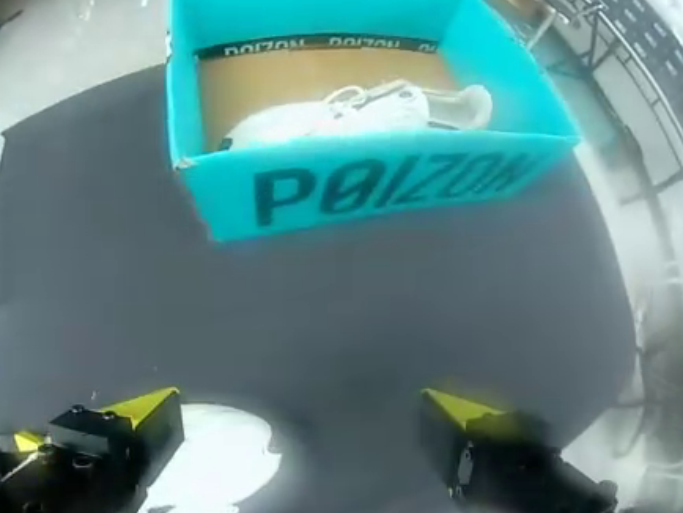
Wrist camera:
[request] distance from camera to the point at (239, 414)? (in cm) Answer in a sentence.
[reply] In camera coordinates, the point at (239, 414) has a depth of 26.0 cm.
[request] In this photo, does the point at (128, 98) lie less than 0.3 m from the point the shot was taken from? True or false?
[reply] False.
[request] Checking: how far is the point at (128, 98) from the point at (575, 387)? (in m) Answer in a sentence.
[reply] The actual distance between the point at (128, 98) and the point at (575, 387) is close to 0.769 m.
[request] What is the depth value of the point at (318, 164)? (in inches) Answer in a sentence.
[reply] Measured from the camera, the point at (318, 164) is 9.3 in away.
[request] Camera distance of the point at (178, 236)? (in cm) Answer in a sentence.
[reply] The range from the camera to the point at (178, 236) is 32.5 cm.
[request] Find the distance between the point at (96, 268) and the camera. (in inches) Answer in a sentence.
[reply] Measured from the camera, the point at (96, 268) is 11.6 in away.
